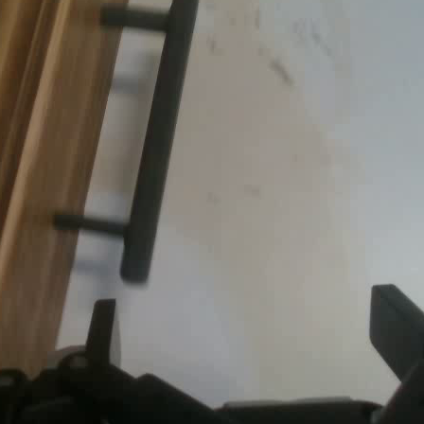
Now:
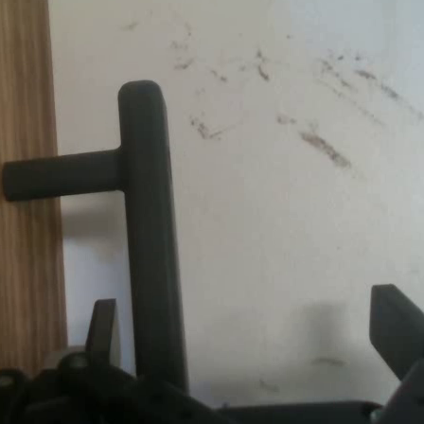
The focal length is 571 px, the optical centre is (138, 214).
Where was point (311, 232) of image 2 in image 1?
[262, 118]
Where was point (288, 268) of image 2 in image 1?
[243, 135]
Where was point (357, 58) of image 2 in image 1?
[313, 25]
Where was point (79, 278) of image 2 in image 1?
[115, 117]
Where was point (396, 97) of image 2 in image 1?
[330, 55]
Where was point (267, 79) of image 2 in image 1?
[257, 27]
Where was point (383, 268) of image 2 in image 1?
[298, 146]
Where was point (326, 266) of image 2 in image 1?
[265, 139]
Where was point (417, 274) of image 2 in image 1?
[317, 153]
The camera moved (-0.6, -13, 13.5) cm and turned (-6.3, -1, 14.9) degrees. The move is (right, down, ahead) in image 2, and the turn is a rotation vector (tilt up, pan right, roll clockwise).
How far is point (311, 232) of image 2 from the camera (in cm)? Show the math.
In image 1: (262, 118)
Lens distortion: small
Without the rotation = (262, 118) rotated by (6.3, 1, -14.9) degrees = (238, 21)
Disparity in y = 21 − 232 = -211 px
Pixels from centre = 21 − 214 = -193 px
Depth = (focal length × move down − pixels from centre × move ahead) ÷ disparity = (571 × (-13) − (-193) × 13.5) ÷ (-211) = (-7423 − (-2605.5)) ÷ (-211) = -4817.5 ÷ (-211) = 22.8 cm
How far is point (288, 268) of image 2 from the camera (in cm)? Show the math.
In image 1: (243, 135)
Lens distortion: small
Without the rotation = (243, 135) rotated by (6.3, 1, -14.9) degrees = (223, 44)
Disparity in y = 44 − 268 = -224 px
Pixels from centre = 44 − 214 = -170 px
Depth = (focal length × move down − pixels from centre × move ahead) ÷ disparity = (571 × (-13) − (-170) × 13.5) ÷ (-224) = (-7423 − (-2295)) ÷ (-224) = -5128 ÷ (-224) = 22.9 cm
